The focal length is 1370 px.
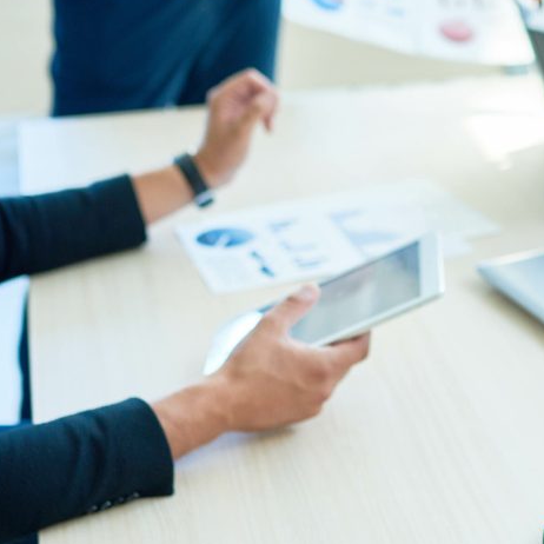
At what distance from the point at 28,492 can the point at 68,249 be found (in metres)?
0.57

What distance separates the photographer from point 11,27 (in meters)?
3.50

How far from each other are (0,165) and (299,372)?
3105mm

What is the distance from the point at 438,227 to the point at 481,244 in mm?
67

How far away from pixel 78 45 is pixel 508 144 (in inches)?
29.5

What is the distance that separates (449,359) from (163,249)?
1.52ft

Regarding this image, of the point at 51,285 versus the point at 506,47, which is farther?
the point at 506,47

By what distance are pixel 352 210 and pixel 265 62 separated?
0.72 m

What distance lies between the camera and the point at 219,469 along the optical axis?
47.0 inches

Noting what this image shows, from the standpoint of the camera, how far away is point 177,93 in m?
2.40

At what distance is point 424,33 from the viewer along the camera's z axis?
2.08m

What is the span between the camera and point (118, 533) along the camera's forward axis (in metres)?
1.10

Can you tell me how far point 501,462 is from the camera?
3.79 feet

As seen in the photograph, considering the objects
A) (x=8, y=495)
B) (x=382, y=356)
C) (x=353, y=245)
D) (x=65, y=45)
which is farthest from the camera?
(x=65, y=45)

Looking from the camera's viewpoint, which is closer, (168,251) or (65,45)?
(168,251)

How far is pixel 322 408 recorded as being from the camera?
49.2 inches

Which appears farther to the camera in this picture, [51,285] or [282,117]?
[282,117]

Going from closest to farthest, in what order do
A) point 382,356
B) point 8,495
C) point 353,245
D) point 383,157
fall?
1. point 8,495
2. point 382,356
3. point 353,245
4. point 383,157

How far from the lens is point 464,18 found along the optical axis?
2094 millimetres

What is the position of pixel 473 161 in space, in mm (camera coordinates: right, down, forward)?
(281, -154, 1895)

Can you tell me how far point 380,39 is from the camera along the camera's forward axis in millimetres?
2057

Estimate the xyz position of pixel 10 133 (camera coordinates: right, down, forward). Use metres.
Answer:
(-0.84, -0.44, 4.53)

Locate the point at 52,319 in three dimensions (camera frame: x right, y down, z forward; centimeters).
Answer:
(-24, 5, 151)
